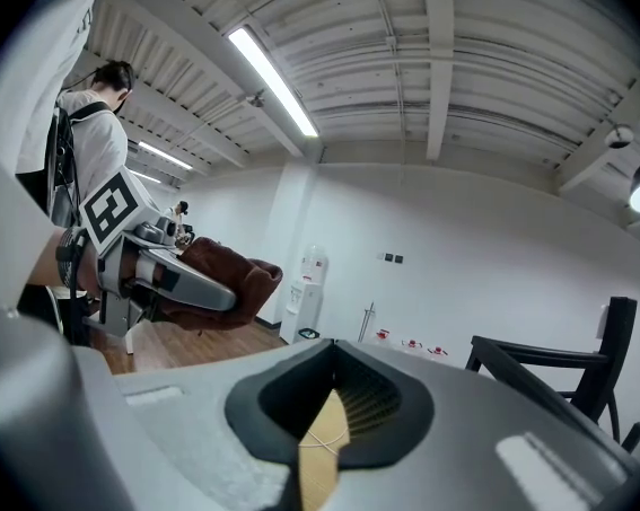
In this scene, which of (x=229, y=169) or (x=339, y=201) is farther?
(x=229, y=169)

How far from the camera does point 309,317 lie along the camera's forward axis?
6.798 feet

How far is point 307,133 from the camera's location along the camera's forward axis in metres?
1.518

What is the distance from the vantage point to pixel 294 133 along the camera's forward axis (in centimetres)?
203.7

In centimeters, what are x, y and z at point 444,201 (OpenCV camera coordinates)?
(135.8, -59.7, 156.4)

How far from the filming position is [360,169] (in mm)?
2014

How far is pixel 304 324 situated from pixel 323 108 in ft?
8.643

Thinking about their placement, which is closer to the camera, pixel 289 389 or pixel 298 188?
pixel 289 389

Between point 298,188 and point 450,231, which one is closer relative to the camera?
point 450,231

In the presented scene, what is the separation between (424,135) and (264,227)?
8.240 feet

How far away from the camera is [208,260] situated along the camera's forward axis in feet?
0.553

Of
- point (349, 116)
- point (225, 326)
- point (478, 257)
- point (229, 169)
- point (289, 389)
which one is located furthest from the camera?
point (229, 169)

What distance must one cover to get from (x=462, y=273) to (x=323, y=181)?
6.656ft

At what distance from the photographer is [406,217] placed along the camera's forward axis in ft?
5.694

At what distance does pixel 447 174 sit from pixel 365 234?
1.215 meters

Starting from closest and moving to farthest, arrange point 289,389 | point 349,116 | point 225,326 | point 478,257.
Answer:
point 289,389 → point 225,326 → point 478,257 → point 349,116

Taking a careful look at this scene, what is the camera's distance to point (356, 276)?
1918 millimetres

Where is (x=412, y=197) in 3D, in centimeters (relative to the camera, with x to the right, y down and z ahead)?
(103.8, -65.2, 171.9)

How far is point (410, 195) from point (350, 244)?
2.938 feet

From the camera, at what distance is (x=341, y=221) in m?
2.053

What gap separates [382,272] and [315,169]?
1651mm

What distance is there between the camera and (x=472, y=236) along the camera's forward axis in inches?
55.49

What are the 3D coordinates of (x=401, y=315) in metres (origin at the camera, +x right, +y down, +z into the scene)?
(0.864, 0.649, 1.670)
